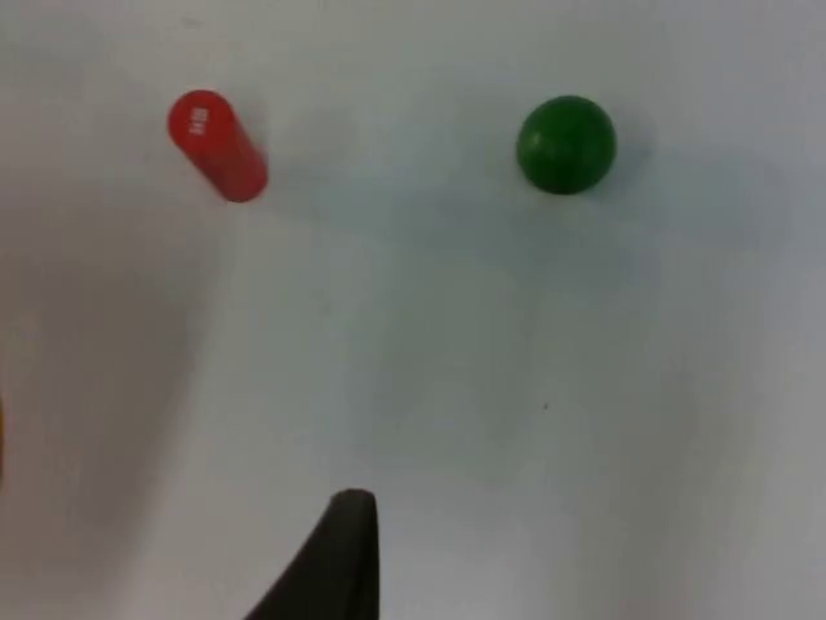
The camera sees the table near (451, 389) at a depth of 14 inches.
Width-wise, the cylinder near (216, 146) comes in at 1 inch.
From the viewpoint of this photo, the cylinder near (216, 146) is 13 inches away.
The range from the camera to the ball near (565, 144) is 14 inches.
